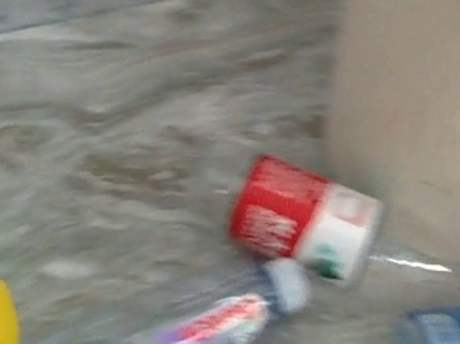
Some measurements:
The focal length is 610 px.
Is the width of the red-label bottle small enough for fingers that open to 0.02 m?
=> Nope
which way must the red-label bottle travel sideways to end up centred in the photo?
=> Left
